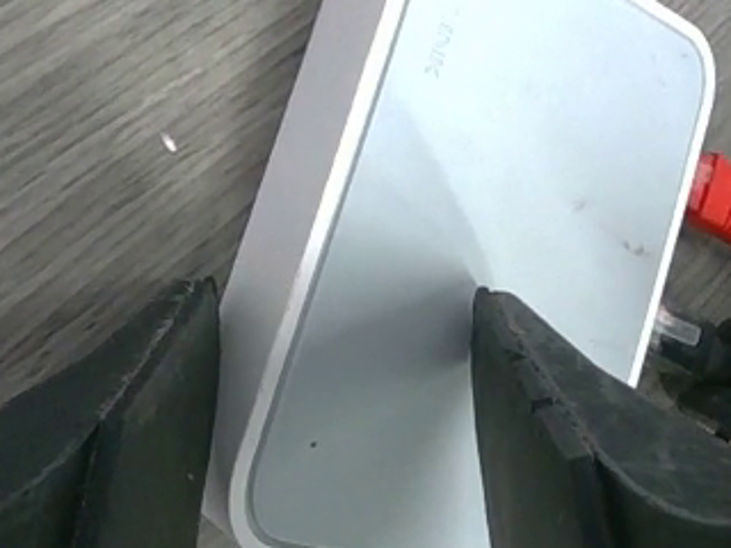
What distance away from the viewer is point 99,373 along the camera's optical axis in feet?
0.340

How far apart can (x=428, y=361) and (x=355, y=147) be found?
3.4 cm

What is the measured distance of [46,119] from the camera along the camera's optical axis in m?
0.138

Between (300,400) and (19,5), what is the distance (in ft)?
0.222

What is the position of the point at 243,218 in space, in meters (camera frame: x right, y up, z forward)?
(-0.019, 0.009, 0.156)

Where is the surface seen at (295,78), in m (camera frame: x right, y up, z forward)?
(-0.011, 0.032, 0.157)

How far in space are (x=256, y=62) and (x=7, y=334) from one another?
0.055m

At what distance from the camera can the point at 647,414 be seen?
9.5 cm

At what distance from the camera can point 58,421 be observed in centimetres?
9.1

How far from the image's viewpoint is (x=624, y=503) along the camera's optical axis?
6.9cm

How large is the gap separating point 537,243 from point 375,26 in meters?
0.044

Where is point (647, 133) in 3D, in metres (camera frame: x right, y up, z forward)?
(0.047, 0.024, 0.165)

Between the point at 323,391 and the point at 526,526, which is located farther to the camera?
the point at 323,391

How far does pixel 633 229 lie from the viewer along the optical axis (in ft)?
0.546

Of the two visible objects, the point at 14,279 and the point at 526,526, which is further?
the point at 14,279

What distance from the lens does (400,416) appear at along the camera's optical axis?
0.486 feet

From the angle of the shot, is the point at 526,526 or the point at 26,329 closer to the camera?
the point at 526,526

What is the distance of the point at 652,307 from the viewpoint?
171 millimetres

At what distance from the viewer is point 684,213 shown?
188 mm

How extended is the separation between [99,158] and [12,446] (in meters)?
0.067

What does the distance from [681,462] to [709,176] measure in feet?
0.380
